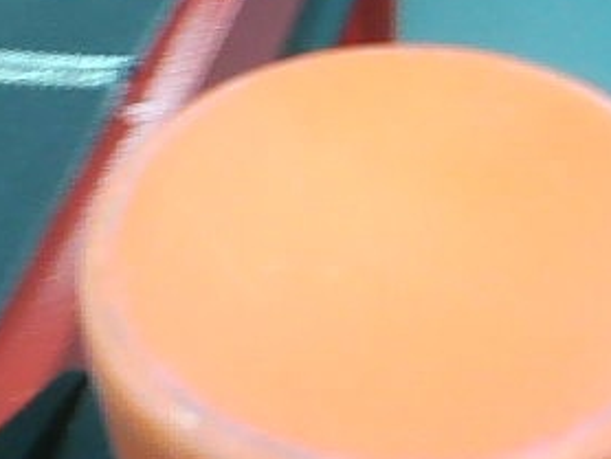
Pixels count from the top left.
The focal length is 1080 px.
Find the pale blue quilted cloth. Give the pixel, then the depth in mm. I don't see a pale blue quilted cloth.
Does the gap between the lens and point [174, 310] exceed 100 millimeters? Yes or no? No
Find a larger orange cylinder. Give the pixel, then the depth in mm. [405, 288], 80 millimeters
